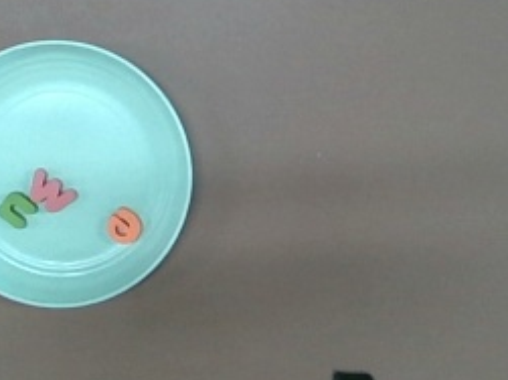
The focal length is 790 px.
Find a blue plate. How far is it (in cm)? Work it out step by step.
Pixel: (57, 174)
Opposite edges: (56, 41), (56, 306)
Span in pixels = 306 - 41 = 265 px
True span ≈ 19.7 cm
Depth = focal length · true span / span in pixels = 790 · 19.7 / 265 = 58.7 cm
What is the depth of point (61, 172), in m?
0.595
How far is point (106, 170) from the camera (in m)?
0.593
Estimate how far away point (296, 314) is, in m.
0.599
